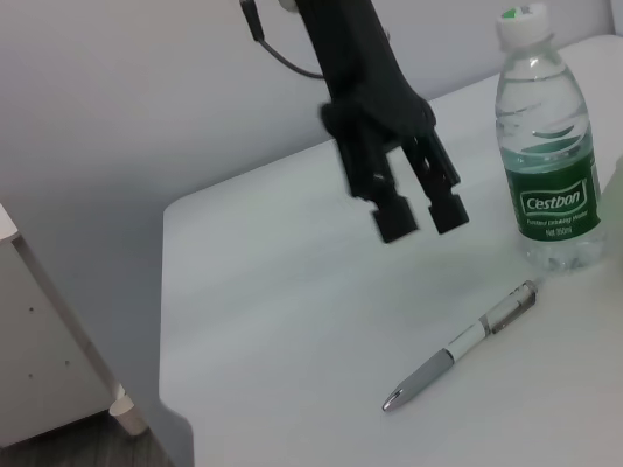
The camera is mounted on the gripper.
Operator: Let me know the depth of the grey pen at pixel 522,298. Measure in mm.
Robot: 470 millimetres.
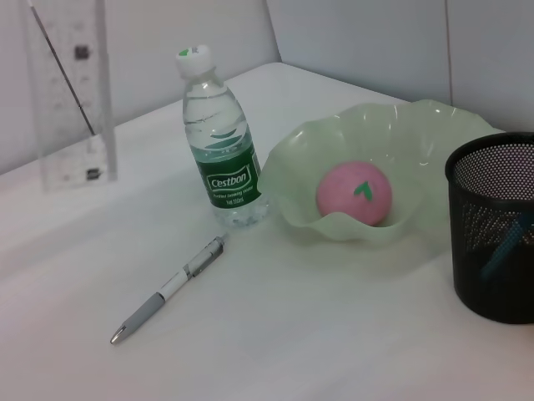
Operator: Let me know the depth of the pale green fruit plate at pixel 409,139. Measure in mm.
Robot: 529 millimetres.
